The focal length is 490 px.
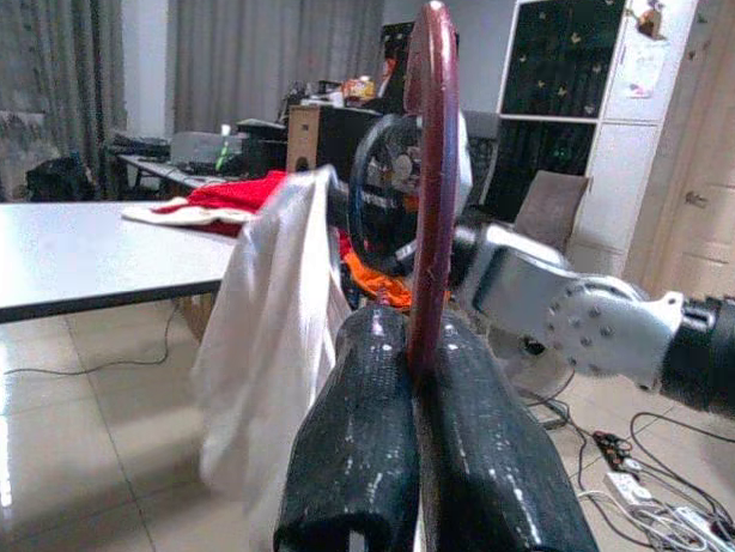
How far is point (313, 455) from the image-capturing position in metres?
0.061

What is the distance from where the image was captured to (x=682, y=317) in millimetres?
254

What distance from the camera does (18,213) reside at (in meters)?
1.034

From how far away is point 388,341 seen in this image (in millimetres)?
74

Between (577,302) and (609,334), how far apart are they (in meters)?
0.024

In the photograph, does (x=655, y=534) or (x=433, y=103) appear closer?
(x=433, y=103)

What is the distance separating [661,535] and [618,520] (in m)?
0.100

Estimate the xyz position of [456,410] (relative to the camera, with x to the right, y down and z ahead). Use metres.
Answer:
(0.012, 0.018, 0.067)

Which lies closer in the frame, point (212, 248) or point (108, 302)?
point (108, 302)

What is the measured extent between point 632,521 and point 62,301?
143.7 centimetres

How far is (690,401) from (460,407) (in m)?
0.254

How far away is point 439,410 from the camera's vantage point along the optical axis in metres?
0.068

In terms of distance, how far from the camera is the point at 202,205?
1.119 metres

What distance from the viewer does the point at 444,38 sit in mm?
68

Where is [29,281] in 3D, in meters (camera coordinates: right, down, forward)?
(-0.486, 0.009, 0.689)

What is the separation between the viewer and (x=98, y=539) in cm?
104.5

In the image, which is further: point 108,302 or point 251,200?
point 251,200

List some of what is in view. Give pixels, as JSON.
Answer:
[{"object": "hanger", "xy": [433, 163]}]
